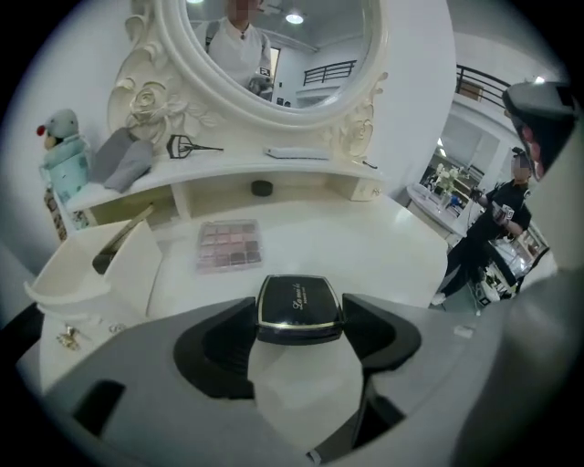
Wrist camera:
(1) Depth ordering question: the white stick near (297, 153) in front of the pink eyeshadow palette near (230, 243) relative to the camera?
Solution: No
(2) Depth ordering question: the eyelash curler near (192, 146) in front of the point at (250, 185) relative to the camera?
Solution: Yes
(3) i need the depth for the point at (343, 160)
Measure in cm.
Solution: 38.1cm
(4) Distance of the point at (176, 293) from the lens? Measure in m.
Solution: 0.113m
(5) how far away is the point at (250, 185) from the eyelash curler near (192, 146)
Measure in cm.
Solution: 15.4cm
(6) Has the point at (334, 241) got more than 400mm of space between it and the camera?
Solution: No
